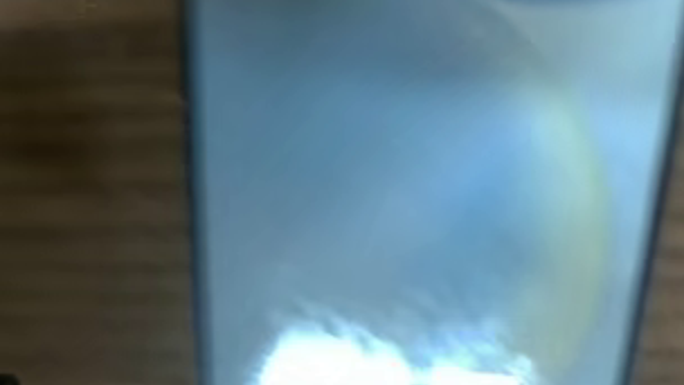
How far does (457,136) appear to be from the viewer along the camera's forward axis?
117 millimetres

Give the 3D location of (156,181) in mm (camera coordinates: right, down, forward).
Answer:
(-31, -2, 123)

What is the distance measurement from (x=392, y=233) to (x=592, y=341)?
0.04 meters

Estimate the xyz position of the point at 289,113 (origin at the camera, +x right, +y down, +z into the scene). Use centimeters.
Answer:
(-0.8, -1.3, 11.7)

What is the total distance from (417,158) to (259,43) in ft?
0.10

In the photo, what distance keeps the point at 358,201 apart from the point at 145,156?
0.117 ft

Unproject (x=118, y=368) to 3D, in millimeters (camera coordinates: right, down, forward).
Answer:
(-41, 32, 137)

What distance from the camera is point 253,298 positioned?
0.13 metres

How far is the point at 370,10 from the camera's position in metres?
0.11

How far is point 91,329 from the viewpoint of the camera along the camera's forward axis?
13.4cm

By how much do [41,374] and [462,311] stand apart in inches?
3.05

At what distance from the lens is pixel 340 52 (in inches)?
4.46

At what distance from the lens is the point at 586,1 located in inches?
4.26

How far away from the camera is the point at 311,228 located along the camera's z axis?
0.408ft

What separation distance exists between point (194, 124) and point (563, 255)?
66 millimetres

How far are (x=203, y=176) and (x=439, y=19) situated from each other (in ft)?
0.15

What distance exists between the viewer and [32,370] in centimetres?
13.8

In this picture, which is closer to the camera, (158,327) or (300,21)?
(300,21)

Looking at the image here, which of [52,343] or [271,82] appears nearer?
[271,82]

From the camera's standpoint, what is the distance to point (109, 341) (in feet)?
0.44

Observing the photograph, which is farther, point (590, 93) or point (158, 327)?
point (158, 327)
